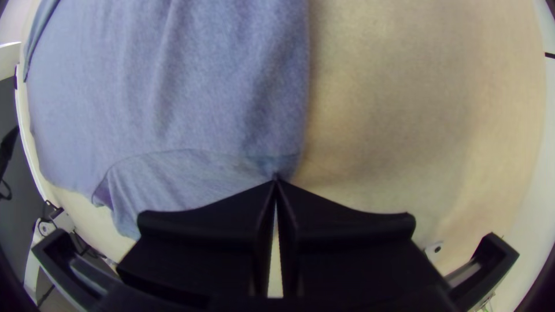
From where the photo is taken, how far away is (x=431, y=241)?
12.0 centimetres

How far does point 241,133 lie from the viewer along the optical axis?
0.344 ft

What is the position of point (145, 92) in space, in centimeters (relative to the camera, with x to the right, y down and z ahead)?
(-8.7, -2.6, 10.7)

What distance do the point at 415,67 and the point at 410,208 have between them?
0.10 metres

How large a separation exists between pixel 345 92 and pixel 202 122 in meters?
0.08

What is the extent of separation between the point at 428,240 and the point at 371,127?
0.13 m

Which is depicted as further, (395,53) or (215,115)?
(215,115)

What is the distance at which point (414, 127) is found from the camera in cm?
9.4

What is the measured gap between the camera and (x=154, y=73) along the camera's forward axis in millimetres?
102

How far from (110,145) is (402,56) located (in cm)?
22.1

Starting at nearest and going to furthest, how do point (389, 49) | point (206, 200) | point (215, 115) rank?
point (389, 49), point (215, 115), point (206, 200)

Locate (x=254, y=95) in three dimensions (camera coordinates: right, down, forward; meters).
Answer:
(-0.012, -0.018, 0.097)

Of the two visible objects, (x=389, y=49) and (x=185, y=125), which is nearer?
(x=389, y=49)

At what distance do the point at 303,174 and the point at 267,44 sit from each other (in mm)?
72

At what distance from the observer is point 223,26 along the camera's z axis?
0.296 ft

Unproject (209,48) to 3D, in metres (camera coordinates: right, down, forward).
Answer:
(-0.037, -0.045, 0.095)

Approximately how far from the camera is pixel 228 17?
0.09 metres

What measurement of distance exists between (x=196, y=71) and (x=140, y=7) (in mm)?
69

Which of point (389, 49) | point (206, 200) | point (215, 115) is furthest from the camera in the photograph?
point (206, 200)

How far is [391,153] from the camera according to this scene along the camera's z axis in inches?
3.97

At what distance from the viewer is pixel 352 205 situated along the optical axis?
0.377 feet

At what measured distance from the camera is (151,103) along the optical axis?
109 millimetres
